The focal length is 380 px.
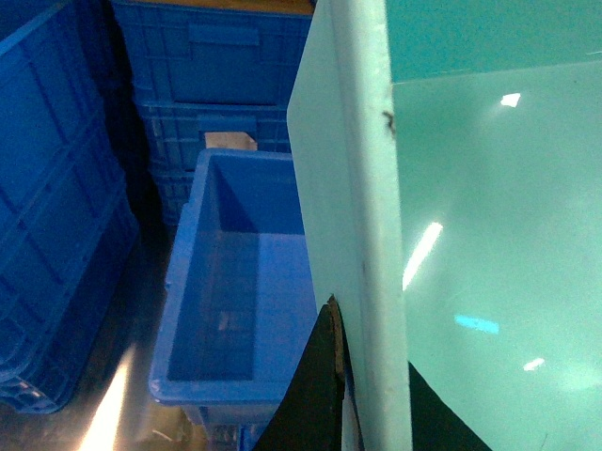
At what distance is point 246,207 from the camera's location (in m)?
0.60

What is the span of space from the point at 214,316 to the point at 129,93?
1.390 ft

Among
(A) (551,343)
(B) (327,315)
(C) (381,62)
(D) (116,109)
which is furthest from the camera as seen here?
(D) (116,109)

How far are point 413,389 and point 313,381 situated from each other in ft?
0.06

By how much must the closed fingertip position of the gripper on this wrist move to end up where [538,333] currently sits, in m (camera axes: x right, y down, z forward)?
(0.085, 0.018, 0.055)

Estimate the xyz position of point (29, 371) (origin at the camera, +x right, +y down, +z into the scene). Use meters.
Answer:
(-0.369, 0.182, 0.507)

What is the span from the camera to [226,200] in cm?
58.6

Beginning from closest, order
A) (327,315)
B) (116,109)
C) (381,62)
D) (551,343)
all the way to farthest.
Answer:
1. (381,62)
2. (327,315)
3. (551,343)
4. (116,109)

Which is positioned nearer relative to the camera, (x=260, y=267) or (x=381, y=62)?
(x=381, y=62)

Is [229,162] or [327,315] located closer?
[327,315]

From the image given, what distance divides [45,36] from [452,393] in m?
0.57

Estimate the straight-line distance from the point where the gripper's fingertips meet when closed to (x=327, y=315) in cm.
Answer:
1.2

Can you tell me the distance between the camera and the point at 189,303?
0.41 metres

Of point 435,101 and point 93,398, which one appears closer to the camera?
point 435,101

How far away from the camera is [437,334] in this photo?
147 millimetres

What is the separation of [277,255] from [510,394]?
0.51 m

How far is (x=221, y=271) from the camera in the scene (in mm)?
605

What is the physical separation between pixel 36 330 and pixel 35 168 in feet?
0.71

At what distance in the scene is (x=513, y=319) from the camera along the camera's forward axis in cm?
15.5

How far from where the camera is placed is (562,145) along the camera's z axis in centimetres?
17.1

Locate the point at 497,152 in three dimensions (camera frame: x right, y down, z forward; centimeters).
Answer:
(8.2, -3.6, 16.6)

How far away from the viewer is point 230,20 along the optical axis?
0.54 m

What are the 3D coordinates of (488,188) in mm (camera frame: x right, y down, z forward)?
(77, -20, 165)

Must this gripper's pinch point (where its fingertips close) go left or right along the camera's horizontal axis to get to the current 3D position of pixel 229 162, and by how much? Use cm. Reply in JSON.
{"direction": "left", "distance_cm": 11.9}

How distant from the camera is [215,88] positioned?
617mm

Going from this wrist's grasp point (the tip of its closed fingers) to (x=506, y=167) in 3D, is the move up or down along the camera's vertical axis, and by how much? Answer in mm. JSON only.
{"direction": "up", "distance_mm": 52}
